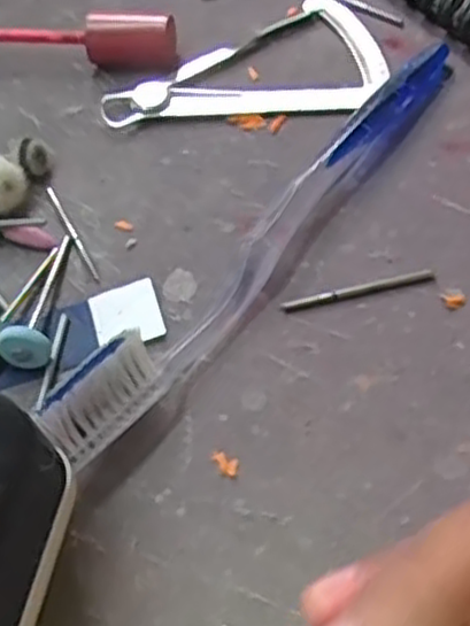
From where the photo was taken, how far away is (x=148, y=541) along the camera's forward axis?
0.201 metres

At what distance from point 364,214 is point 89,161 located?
0.093 m

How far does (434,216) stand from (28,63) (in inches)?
6.27

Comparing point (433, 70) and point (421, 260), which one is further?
point (433, 70)

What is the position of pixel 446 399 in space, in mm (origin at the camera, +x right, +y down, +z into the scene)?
(55, 22, 215)

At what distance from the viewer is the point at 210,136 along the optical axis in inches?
10.77

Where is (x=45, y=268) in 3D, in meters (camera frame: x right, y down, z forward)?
(-0.057, -0.014, 0.249)

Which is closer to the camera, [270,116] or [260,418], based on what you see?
[260,418]

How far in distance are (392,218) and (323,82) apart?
66 mm

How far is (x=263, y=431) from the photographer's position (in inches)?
8.45

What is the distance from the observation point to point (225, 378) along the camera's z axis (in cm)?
22.4

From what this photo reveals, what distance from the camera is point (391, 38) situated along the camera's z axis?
0.295m

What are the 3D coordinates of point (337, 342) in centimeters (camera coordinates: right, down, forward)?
(2.8, 0.8, 22.8)

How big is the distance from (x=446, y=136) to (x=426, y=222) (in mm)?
37

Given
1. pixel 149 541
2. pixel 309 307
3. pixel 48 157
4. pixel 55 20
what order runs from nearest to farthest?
1. pixel 149 541
2. pixel 309 307
3. pixel 48 157
4. pixel 55 20

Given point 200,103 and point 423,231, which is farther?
point 200,103

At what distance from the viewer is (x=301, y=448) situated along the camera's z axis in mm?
210

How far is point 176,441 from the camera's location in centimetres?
21.5

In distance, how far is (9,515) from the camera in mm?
161

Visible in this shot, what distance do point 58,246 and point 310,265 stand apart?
3.03 inches

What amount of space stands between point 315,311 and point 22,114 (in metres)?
0.130

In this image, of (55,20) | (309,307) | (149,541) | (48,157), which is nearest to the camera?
(149,541)

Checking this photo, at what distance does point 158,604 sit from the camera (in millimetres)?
192
